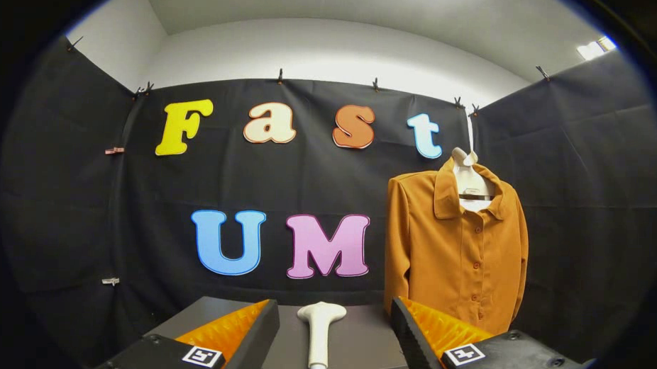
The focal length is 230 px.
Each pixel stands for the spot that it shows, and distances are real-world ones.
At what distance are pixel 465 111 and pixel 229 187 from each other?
156.6 cm

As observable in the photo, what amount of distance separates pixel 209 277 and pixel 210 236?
20.7 centimetres

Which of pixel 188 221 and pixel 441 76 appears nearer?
pixel 188 221

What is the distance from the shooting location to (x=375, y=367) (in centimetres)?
27.2

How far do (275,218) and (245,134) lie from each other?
0.461 m

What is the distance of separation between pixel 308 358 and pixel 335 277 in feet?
2.115

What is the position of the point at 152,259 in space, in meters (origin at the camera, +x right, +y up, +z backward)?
(-0.817, -0.370, -0.788)

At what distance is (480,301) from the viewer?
1.326 ft

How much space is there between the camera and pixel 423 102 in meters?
1.278

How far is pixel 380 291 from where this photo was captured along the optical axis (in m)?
0.962

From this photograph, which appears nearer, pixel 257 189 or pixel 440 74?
pixel 257 189

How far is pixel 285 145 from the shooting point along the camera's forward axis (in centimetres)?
103.4

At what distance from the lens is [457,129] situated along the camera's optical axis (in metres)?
1.290

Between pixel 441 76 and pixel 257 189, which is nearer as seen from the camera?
pixel 257 189

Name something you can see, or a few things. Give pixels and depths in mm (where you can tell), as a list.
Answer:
- garment steamer (319, 336): 350 mm
- white hanger (470, 176)
- shirt (456, 251): 451 mm
- grey desk (367, 342): 371 mm

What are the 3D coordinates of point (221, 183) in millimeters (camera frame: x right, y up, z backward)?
(-467, 15, -936)

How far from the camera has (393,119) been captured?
1192 mm

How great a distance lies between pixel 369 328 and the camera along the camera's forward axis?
430 millimetres
